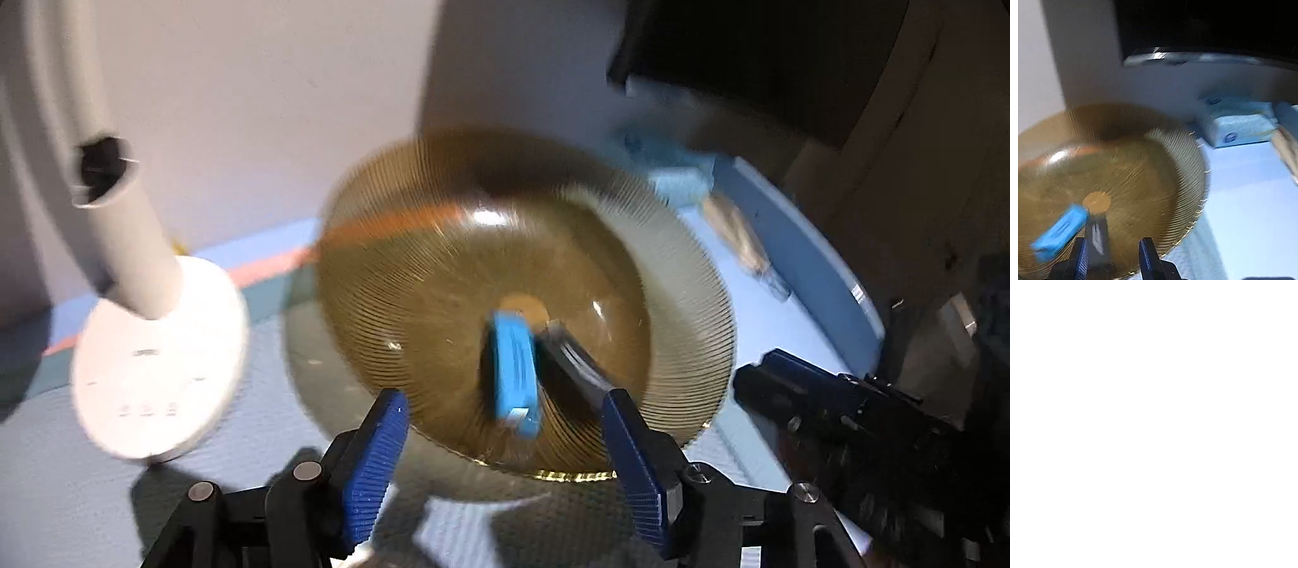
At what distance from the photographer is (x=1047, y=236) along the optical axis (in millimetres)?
184

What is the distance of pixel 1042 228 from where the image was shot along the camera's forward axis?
0.214 metres

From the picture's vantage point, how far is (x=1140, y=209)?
0.825 feet

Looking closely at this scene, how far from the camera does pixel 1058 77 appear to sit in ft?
1.007

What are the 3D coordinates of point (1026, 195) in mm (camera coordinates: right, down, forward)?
(-178, 70, 245)

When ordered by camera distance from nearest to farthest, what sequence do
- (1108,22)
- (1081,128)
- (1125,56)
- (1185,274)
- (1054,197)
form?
1. (1185,274)
2. (1125,56)
3. (1054,197)
4. (1108,22)
5. (1081,128)

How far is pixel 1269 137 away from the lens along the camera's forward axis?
0.385m

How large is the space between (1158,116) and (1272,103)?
0.318 meters

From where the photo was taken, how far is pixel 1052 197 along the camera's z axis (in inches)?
10.25

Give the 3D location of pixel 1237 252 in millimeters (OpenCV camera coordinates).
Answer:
(100, 122, 215)

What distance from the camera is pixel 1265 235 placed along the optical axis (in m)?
0.233

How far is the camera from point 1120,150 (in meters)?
0.326

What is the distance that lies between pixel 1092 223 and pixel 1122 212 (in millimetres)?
40

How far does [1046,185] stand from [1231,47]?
12.36 inches

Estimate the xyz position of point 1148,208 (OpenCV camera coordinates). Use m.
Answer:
(-0.010, 0.082, 0.252)

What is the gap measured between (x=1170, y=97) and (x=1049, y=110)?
210mm

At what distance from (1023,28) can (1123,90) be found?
193mm

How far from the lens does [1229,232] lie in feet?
0.780

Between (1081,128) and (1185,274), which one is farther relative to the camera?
(1081,128)

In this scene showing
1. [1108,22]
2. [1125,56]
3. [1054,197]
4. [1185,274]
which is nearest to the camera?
[1185,274]

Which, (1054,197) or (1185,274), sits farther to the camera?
(1054,197)

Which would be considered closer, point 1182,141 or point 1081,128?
point 1182,141

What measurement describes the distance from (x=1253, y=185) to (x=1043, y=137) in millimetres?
330
